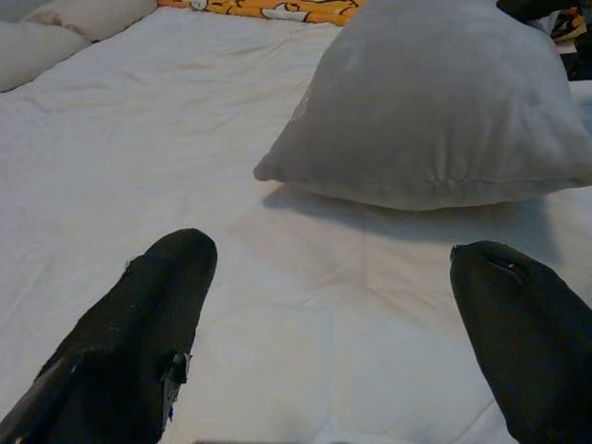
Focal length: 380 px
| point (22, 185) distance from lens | 53.7 cm. |
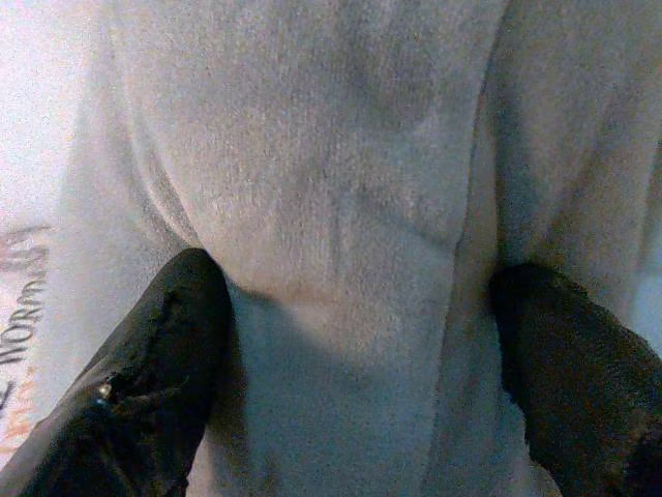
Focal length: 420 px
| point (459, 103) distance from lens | 6.5 cm. |
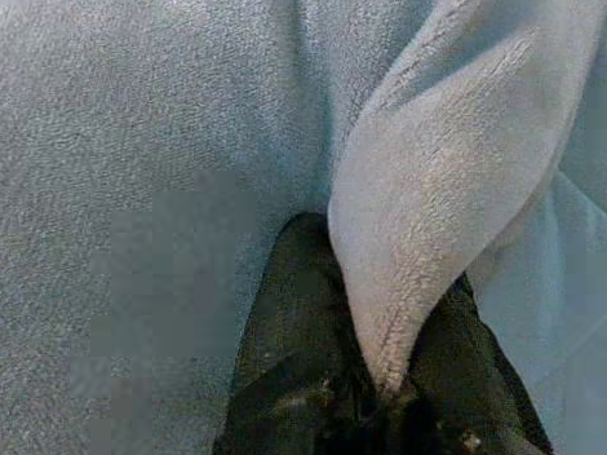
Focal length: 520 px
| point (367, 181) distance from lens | 7.1 cm. |
